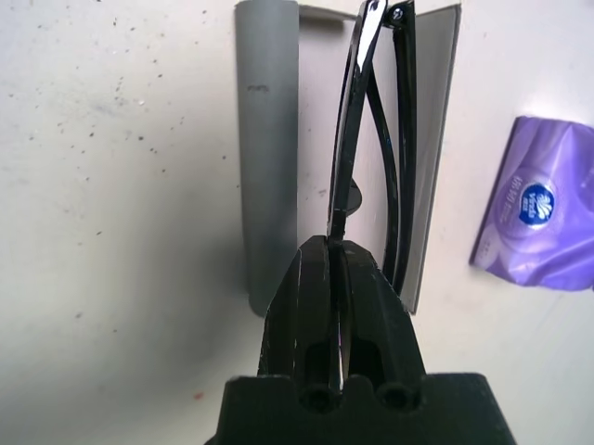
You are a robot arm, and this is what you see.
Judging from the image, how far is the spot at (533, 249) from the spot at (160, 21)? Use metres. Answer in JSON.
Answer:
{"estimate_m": 0.257}
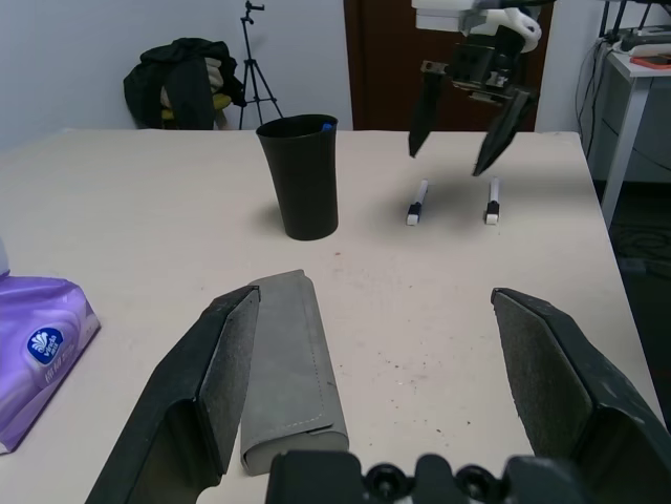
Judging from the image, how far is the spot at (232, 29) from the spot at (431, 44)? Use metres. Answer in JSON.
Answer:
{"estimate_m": 1.035}
